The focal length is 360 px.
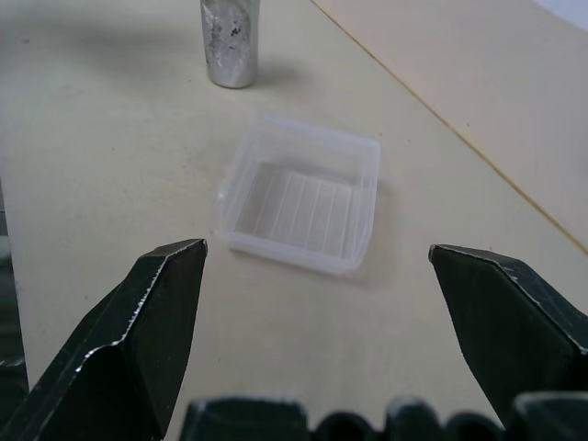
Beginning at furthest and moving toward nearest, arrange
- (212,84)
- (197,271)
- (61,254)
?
1. (212,84)
2. (61,254)
3. (197,271)

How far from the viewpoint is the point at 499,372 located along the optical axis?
7.3 centimetres

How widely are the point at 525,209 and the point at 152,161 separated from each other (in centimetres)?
33.0

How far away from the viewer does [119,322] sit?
60 millimetres

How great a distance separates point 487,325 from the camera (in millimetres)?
76

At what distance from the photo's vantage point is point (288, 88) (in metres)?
0.390

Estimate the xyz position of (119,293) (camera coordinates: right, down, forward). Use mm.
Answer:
(-31, 13, 66)

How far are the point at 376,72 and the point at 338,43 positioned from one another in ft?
0.227

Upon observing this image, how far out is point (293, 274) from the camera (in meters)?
0.258

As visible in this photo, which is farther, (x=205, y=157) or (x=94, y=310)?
(x=205, y=157)

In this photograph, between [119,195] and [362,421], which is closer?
[362,421]

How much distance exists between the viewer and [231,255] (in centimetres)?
26.4

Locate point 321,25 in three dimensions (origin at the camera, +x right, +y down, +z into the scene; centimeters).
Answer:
(4.2, -26.1, 48.4)

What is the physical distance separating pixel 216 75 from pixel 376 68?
0.195 metres

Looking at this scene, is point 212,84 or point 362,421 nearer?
point 362,421

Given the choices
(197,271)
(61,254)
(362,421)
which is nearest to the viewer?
(362,421)

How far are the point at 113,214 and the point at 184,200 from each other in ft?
0.170

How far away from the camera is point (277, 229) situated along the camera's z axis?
281 mm

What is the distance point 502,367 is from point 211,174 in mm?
266

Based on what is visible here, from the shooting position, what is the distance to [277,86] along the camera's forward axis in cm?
39.0

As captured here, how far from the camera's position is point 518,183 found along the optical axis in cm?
34.4

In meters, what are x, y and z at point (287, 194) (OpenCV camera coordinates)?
(-0.002, -0.021, 0.305)

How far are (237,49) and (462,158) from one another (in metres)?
0.240
